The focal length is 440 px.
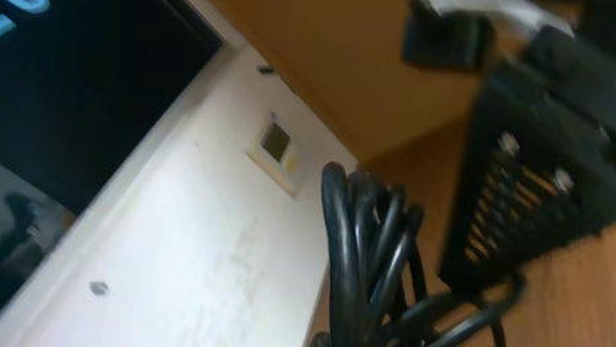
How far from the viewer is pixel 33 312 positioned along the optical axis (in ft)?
1.659

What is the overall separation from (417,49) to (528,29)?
5.2cm

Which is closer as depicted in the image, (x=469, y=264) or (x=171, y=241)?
(x=469, y=264)

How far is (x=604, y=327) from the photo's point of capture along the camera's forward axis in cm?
41.7

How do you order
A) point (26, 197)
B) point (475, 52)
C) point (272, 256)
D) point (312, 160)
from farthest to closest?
point (312, 160)
point (272, 256)
point (26, 197)
point (475, 52)

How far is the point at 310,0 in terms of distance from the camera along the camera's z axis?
852 mm

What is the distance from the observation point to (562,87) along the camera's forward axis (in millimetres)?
145

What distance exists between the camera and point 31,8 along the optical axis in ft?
2.328

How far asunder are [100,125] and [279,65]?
0.398 metres

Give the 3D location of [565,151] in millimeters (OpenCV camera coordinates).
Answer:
(81, -7, 131)

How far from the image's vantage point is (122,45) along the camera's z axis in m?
0.799

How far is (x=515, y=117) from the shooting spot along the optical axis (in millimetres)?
140

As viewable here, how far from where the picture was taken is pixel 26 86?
0.658 m

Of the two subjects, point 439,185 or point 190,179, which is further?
point 439,185

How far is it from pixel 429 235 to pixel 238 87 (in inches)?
17.91

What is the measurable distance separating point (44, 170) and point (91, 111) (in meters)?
0.123

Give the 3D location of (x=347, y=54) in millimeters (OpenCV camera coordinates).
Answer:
(82, -239, 904)

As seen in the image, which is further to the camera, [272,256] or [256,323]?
[272,256]

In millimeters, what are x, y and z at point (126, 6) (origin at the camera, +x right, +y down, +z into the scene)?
(-318, -295, 836)

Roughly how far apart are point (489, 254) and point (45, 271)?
548mm

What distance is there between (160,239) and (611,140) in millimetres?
595

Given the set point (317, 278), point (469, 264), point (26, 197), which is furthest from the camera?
point (317, 278)

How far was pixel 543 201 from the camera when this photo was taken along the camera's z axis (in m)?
0.141
